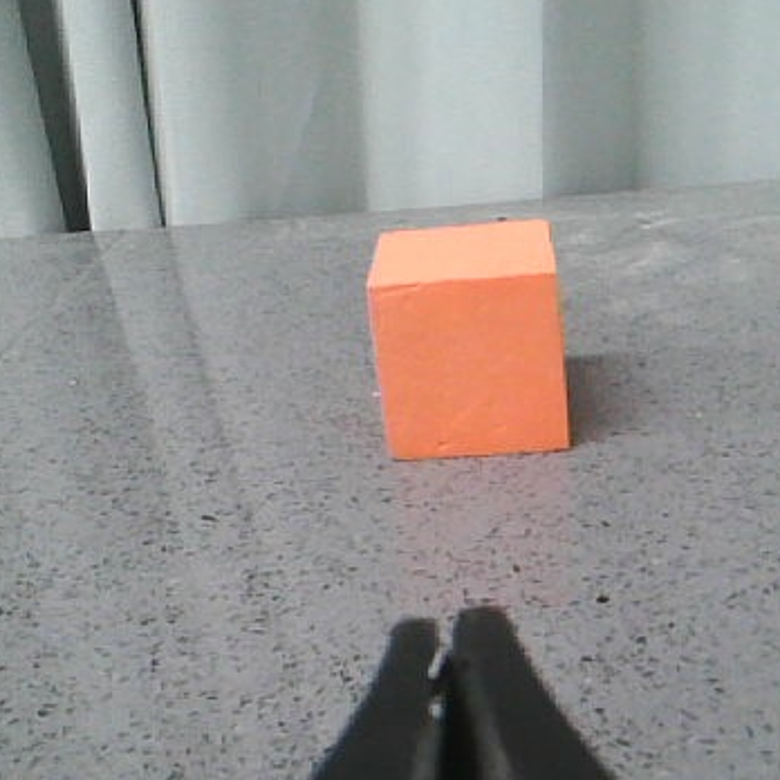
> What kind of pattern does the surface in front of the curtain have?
Grey with dark speckles
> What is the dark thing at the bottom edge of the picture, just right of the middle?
It looks like the dark, blurry tips of the gripper's fingers.
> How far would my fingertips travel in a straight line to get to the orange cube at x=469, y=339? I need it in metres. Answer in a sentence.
Distance from the claw tips to the orange cube at x=469, y=339 is estimated at 0.233 m.
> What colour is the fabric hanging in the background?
Pale bluish grey
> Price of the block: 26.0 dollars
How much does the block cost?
The block costs 26.0 dollars.
